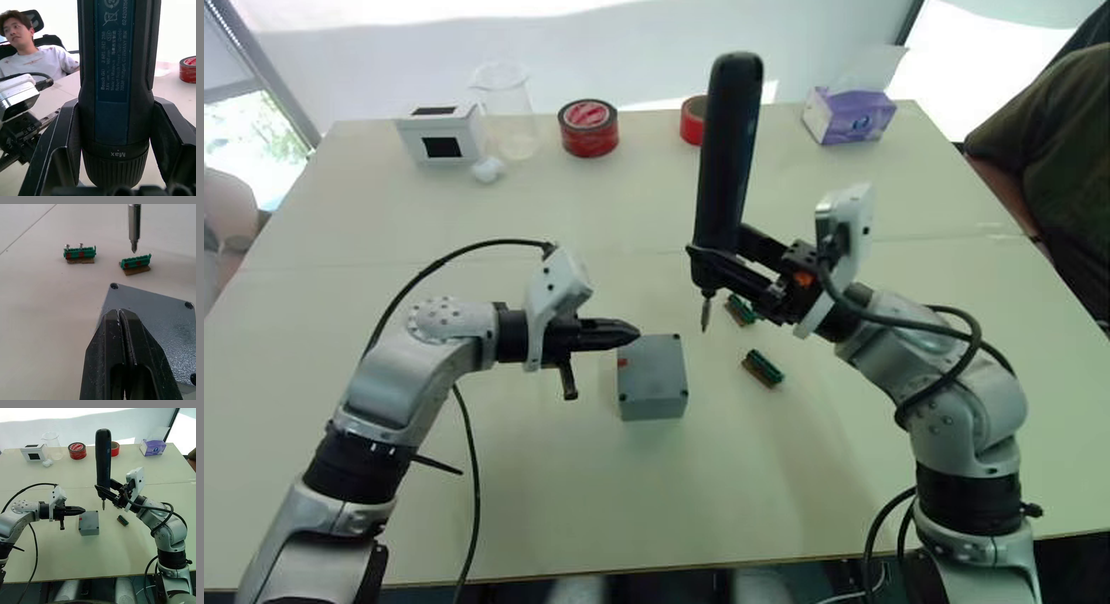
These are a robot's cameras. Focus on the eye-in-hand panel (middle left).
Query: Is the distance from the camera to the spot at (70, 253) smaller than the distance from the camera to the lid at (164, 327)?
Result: nope
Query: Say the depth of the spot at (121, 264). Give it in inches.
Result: 8.3 in
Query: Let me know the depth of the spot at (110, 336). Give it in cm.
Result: 6.6 cm
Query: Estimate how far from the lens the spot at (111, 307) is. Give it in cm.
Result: 11.6 cm
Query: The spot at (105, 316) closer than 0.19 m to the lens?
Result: yep
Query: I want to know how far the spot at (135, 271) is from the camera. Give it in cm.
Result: 21.2 cm
